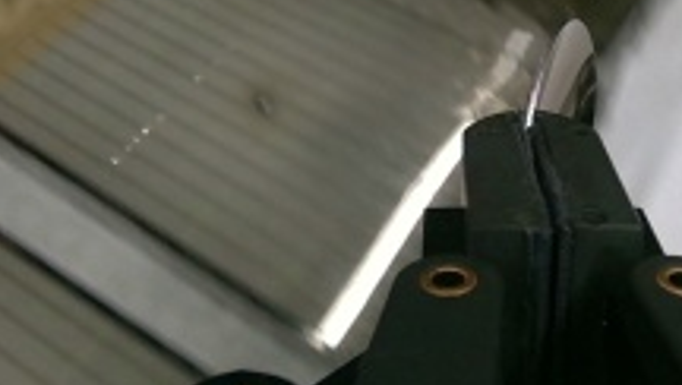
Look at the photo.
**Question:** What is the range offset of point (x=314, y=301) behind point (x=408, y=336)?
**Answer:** 19.5 centimetres.

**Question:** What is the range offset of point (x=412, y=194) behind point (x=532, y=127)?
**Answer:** 17.3 centimetres.

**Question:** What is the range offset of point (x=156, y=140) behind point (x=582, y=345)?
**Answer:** 22.5 centimetres.

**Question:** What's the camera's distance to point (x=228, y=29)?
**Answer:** 32.3 centimetres.

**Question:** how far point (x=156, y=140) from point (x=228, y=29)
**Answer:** 6.2 centimetres.

